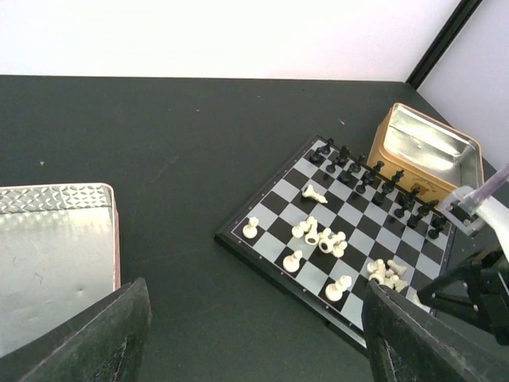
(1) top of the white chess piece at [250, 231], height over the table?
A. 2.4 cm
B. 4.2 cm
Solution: B. 4.2 cm
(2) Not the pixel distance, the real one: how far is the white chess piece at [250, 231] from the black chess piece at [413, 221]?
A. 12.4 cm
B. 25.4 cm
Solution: B. 25.4 cm
